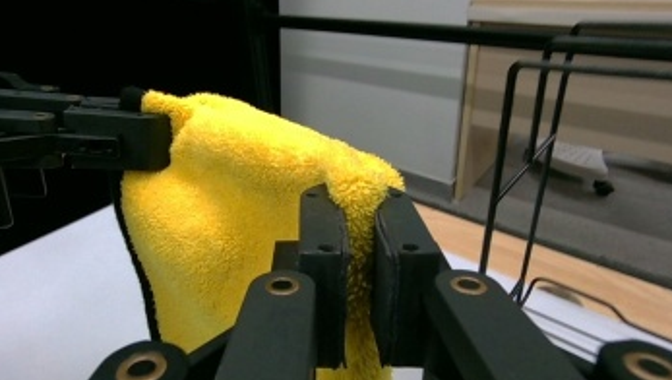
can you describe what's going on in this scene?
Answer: two dark robot grippers are holding a fluffy yellow cloth with a dark edge above a white surface. a black wire rack stands on the right, and there's a gray floor and some furniture in the background.
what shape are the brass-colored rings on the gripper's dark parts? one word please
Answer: round
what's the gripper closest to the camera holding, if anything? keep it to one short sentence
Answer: it's pinching a fuzzy yellow cloth between its jaws.
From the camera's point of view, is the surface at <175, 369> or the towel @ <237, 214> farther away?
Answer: The towel @ <237, 214>.
